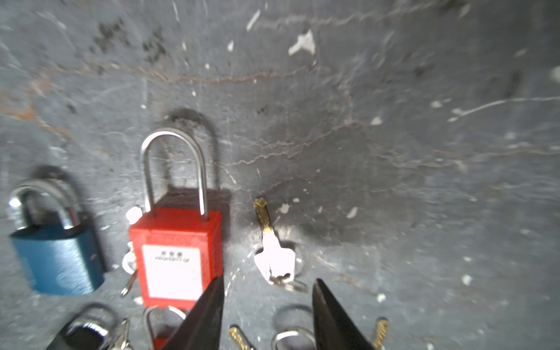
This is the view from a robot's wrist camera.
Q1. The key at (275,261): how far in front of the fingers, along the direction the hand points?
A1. Still 2.1 centimetres.

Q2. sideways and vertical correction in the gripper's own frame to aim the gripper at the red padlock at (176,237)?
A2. Go 4.1 centimetres to the left and 2.3 centimetres up.

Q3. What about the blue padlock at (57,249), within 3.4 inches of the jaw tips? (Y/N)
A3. N.

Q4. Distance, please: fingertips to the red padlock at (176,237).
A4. My estimate: 4.7 centimetres.

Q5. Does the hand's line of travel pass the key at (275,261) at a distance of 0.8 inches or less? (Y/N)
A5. Y.

